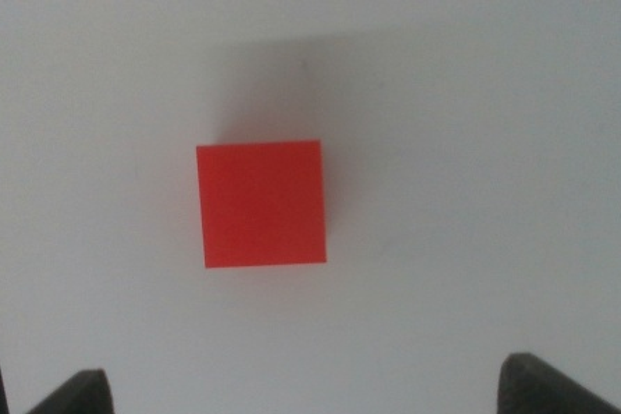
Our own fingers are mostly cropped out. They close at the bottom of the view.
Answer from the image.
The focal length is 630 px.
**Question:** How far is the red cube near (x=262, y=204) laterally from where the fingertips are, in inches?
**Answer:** In the left-right direction, the red cube near (x=262, y=204) is displaced from the claw by 0.6 inches to the left.

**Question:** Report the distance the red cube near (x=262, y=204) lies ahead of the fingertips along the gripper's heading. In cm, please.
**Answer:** Looking down the gripper's axis, the fingertips are behind the red cube near (x=262, y=204) by 13.5 centimetres.

